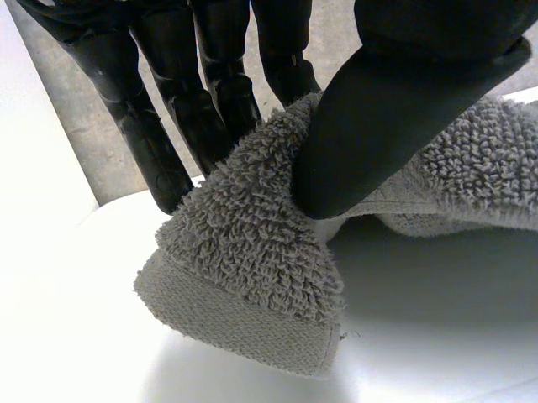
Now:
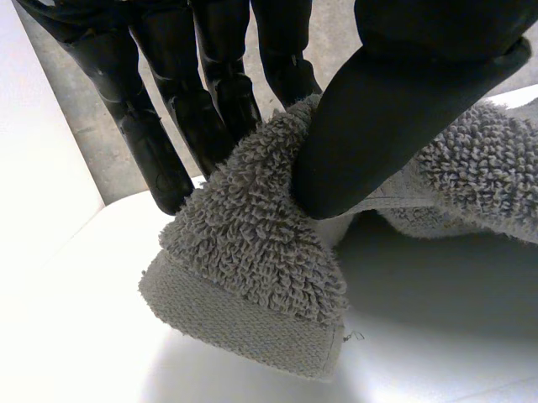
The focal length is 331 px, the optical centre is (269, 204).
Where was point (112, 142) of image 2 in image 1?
[106, 143]
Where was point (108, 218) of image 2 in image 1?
[103, 219]
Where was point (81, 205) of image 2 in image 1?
[76, 204]
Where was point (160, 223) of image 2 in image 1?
[159, 218]
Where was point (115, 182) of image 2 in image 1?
[109, 183]
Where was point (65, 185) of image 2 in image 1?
[61, 184]
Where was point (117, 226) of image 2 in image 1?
[114, 223]
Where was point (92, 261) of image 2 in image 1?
[93, 255]
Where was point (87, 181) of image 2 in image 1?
[81, 181]
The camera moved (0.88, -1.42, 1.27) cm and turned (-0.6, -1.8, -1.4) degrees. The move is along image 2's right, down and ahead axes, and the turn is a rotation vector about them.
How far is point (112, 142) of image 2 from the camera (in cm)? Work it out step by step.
In image 1: (106, 143)
Lens distortion: small
Corrected for the turn = (106, 143) rotated by (0.6, 1.8, 1.4) degrees = (120, 137)
Shift in x = 120 − 112 = 8 px, too small to triangulate
Depth by eye ≈ 60.3 cm
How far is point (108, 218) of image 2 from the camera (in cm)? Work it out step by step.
In image 1: (103, 219)
Lens distortion: small
Corrected for the turn = (103, 219) rotated by (0.6, 1.8, 1.4) degrees = (116, 211)
Shift in x = 116 − 108 = 8 px, too small to triangulate
Depth by eye ≈ 52.0 cm
